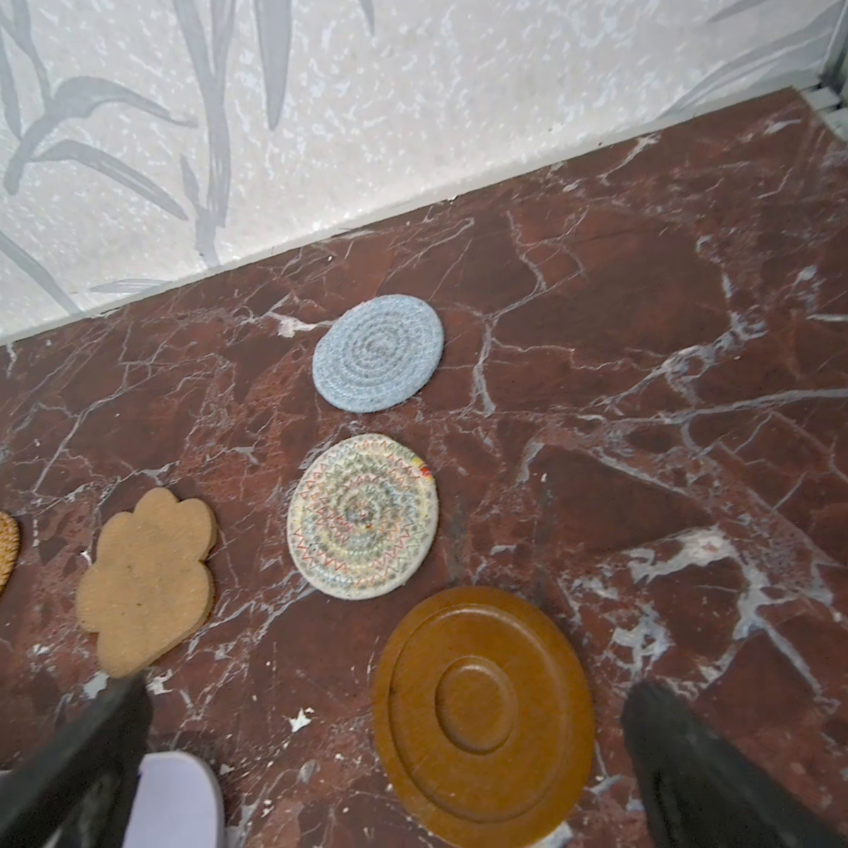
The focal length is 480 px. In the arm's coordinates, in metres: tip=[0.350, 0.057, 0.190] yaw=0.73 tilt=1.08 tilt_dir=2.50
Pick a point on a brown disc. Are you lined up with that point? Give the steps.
Brown disc: pixel (483, 716)
Going straight down, the gripper lands at: (497, 734)
Offset right in the image ≈ -0.007 m
Offset up in the image ≈ 0.007 m
Image right, in the arm's axes = (cos(yaw), sin(yaw)) = (cos(0.73), sin(0.73)) = (0.745, 0.667)
Image up, in the arm's axes = (-sin(yaw), cos(yaw)) = (-0.667, 0.745)
Move = offset right × image right + offset up × image up = -0.007 × (0.745, 0.667) + 0.007 × (-0.667, 0.745) = (-0.010, 0.001) m
New position = tip + move = (0.350, 0.057) + (-0.010, 0.001) = (0.340, 0.058) m
Distance to move = √((-0.010)² + 0.001²) = 0.010 m
Lined up (within 0.02 m)? 0.010 < 0.02, so yes
